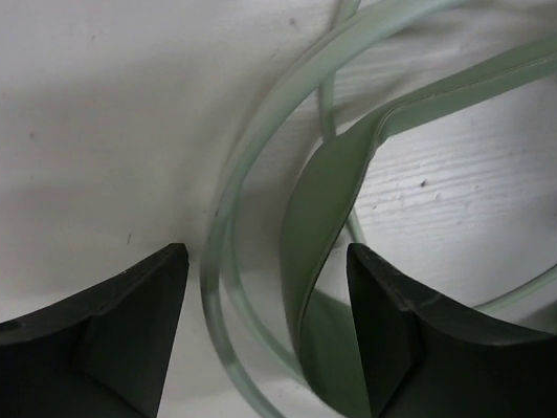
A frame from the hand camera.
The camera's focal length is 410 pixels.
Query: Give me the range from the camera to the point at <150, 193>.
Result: Roughly 5.7 in from the viewpoint.
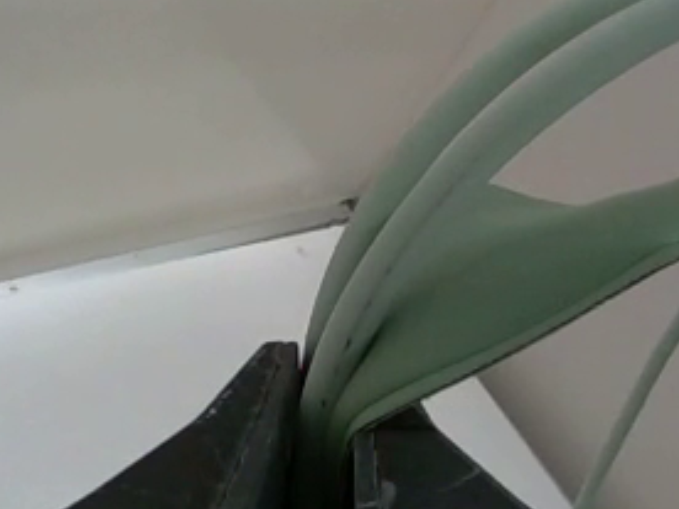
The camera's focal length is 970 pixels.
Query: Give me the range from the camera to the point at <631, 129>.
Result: Roughly 35.2 in from the viewpoint.
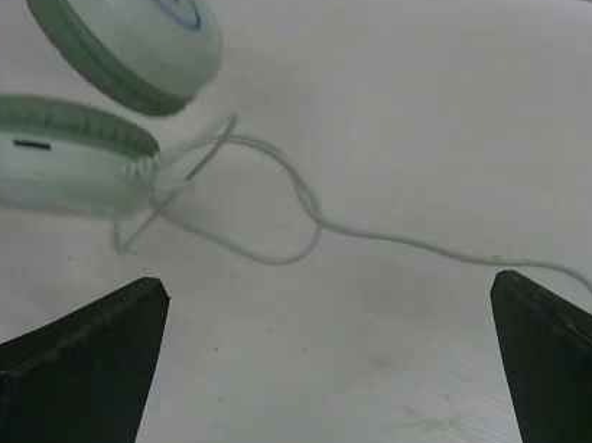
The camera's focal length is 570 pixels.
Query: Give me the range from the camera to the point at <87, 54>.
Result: Roughly 11.2 in from the viewpoint.
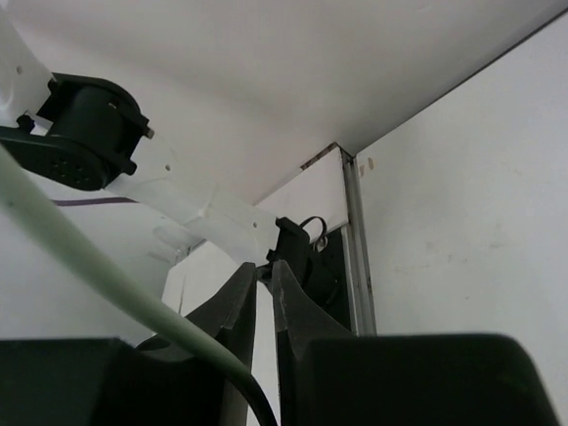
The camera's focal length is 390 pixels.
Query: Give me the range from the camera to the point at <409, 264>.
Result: Roughly 19.1 in from the viewpoint.
